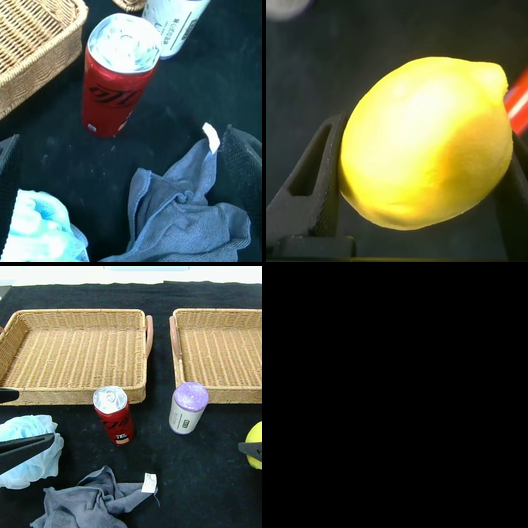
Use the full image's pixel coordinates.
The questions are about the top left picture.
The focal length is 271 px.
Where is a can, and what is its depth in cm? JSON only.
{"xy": [118, 75], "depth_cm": 19.4}
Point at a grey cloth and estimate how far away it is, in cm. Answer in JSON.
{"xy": [189, 225], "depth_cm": 26.4}
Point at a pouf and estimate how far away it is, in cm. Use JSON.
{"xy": [39, 250], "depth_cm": 20.0}
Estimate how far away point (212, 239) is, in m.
0.261
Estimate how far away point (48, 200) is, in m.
0.229
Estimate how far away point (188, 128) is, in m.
0.342
